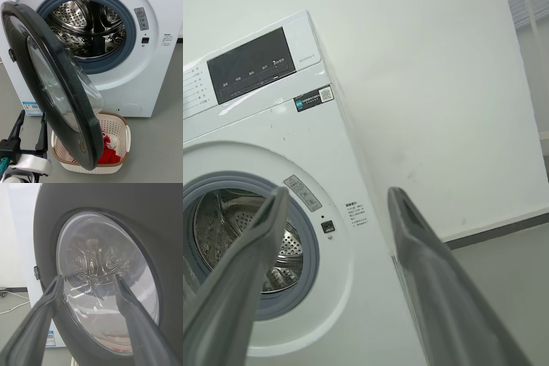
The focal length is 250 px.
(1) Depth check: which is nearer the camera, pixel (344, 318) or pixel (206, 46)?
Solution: pixel (344, 318)
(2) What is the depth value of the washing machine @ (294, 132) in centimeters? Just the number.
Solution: 41.9
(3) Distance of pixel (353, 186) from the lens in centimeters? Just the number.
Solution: 44.4
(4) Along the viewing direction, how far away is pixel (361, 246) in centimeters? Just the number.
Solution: 47.3
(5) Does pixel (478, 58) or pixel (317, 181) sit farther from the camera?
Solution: pixel (478, 58)
